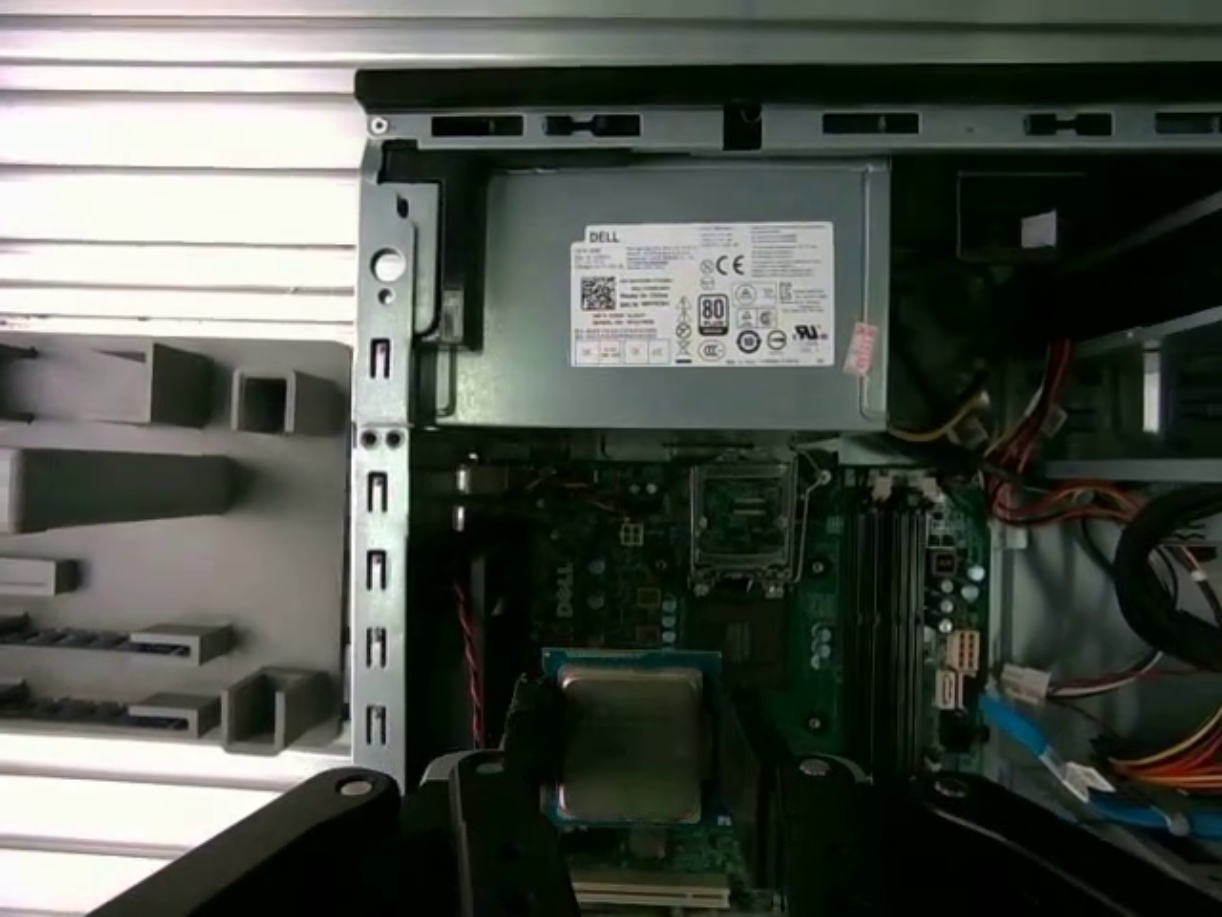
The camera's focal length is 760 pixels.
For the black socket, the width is 5 centimeters.
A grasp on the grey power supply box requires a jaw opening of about 8 centimeters.
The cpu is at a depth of 15 centimeters.
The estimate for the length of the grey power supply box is 12 centimeters.
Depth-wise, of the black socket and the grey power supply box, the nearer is the grey power supply box.
